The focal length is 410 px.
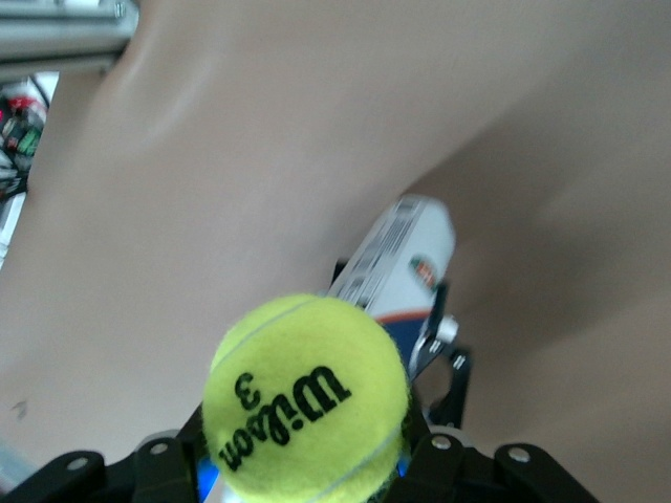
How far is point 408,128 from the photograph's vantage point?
35.0cm

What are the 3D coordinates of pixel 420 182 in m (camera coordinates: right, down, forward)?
(0.075, -0.064, 0.368)

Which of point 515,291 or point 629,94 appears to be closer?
point 629,94

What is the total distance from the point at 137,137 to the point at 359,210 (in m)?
0.26

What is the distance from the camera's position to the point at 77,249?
1.843 feet

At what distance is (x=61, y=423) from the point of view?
839 millimetres

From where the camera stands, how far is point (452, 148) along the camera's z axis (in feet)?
1.13

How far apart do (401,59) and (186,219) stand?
295mm

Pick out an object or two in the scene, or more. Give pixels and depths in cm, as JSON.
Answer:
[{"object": "can", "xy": [404, 262], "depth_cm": 27.1}]

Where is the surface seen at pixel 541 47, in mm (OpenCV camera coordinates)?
(148, -150, 292)

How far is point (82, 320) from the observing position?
636mm

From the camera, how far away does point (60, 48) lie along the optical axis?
0.32m

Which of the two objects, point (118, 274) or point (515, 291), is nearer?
point (515, 291)

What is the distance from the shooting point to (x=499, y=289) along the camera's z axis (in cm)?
39.2

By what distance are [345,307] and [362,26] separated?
27.3 cm

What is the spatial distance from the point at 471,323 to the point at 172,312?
0.39 meters

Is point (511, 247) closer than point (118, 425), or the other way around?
point (511, 247)

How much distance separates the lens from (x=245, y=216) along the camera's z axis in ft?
1.46
